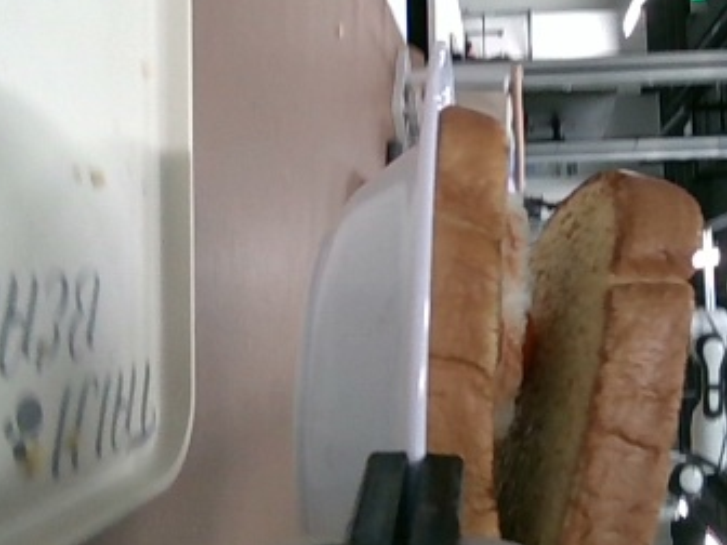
In the real scene, the point at (159, 40) and the point at (371, 535) are separated by 28.8cm, point to point.
The point at (516, 219) sits 21.3cm from the camera.
Along the camera's viewing axis, the point at (650, 383) is 16.8cm out.
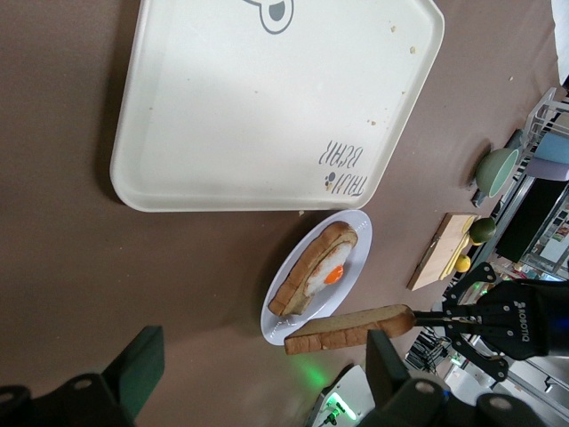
In the real scene, the point at (22, 121) and the point at (191, 179) are separated by 12.0cm, point to point.
The point at (180, 251) sits 31.8cm from the camera.
Along the camera's viewing axis, the point at (191, 179) is 28.8cm out.
